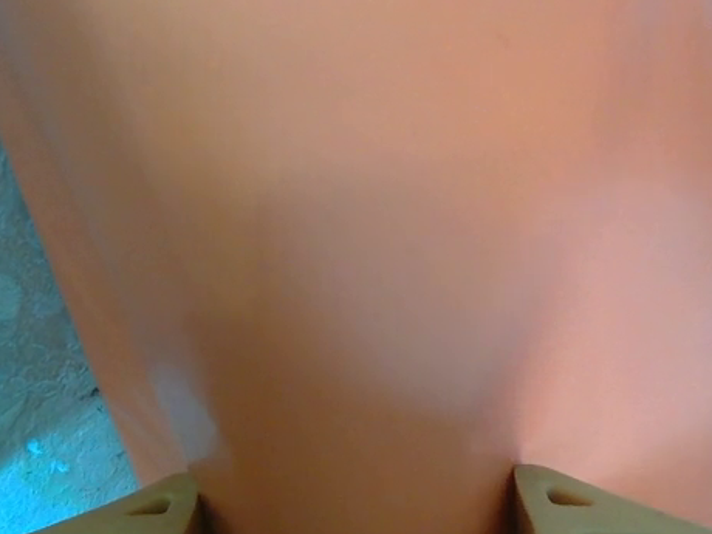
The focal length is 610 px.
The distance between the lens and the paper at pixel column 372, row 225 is 8 centimeters.
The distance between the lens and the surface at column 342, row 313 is 8 centimeters.
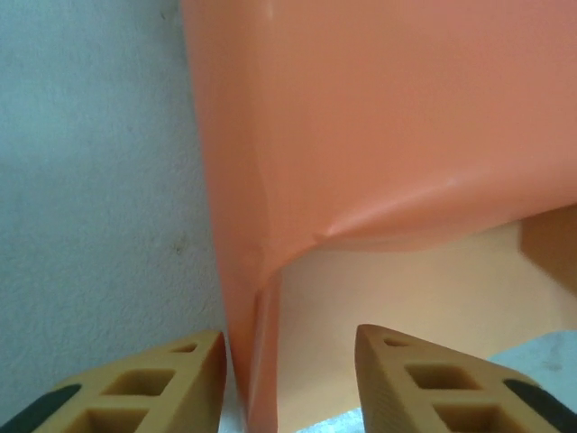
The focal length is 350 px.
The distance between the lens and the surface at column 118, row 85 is 12 centimeters.
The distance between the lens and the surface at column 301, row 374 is 12 centimeters.
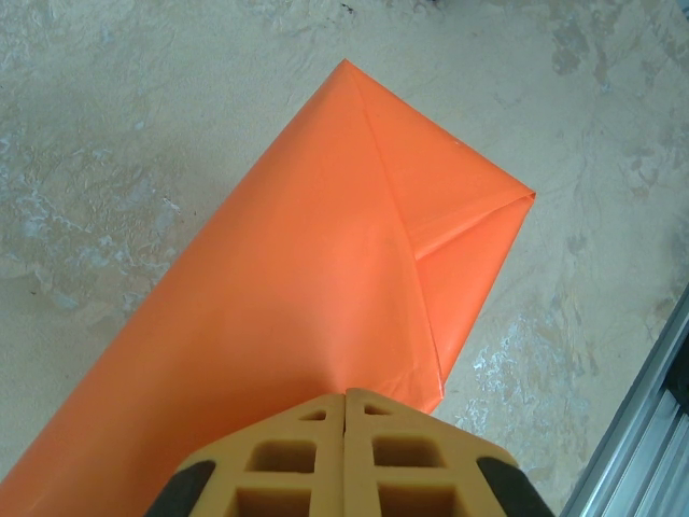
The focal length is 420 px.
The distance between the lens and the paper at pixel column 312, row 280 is 9 centimeters.
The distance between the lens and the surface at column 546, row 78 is 36 centimeters.
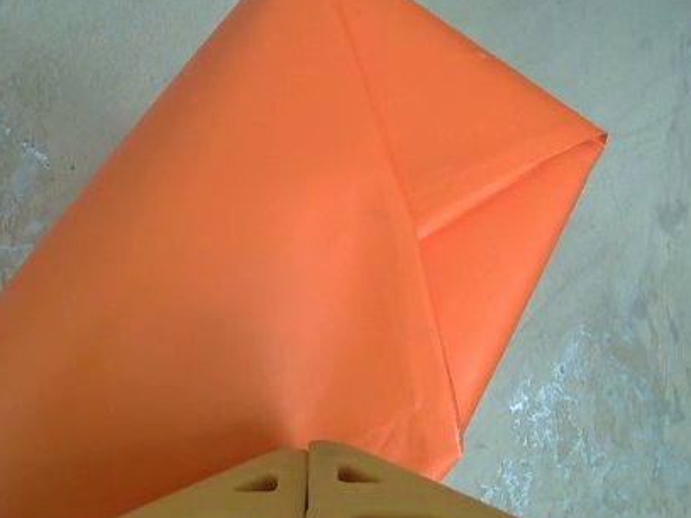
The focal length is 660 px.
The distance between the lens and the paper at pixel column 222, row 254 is 9 centimeters.
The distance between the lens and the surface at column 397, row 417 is 10 centimeters.
